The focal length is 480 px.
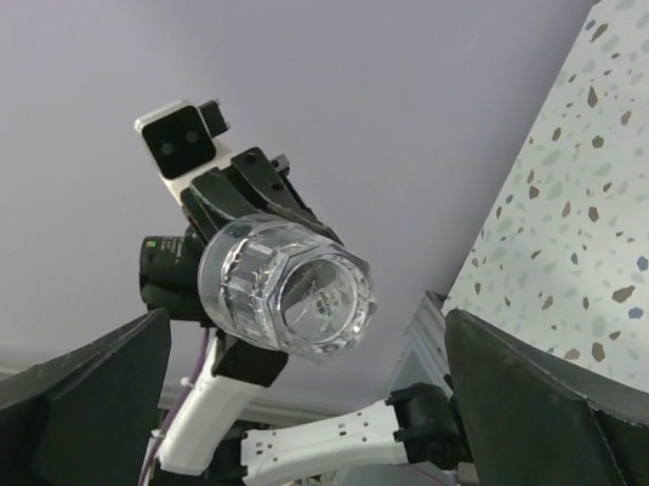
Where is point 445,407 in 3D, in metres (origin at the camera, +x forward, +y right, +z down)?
(0.560, 0.144, 0.196)

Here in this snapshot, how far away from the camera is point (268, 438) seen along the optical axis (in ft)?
1.821

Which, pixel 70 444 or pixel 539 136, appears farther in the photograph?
pixel 539 136

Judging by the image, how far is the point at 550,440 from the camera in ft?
0.271

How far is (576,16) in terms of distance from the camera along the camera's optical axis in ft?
2.254

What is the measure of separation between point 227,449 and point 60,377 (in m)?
0.515

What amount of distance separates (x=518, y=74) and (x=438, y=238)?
0.274 meters

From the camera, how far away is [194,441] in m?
0.482

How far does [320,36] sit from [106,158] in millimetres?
333

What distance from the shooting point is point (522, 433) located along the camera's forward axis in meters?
0.094

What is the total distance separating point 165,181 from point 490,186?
1.948 feet

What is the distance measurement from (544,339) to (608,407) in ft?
1.872

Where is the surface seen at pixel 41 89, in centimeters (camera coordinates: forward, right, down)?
(59.8, -35.9, -19.5)

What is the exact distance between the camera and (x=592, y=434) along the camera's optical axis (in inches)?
2.76

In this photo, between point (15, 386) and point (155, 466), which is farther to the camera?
point (155, 466)

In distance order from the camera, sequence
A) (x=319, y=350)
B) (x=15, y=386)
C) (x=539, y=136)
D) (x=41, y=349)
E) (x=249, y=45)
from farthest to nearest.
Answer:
(x=41, y=349), (x=539, y=136), (x=249, y=45), (x=319, y=350), (x=15, y=386)

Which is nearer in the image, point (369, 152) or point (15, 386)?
point (15, 386)

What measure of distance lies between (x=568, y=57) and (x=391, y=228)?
1.130 feet

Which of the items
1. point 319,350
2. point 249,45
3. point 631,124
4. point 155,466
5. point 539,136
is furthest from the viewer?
point 539,136

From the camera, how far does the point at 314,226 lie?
0.234m

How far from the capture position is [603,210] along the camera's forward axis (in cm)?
55.4

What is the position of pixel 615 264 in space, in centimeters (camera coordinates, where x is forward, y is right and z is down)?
(52.0, 31.5, 2.4)

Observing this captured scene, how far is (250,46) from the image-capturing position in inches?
24.62
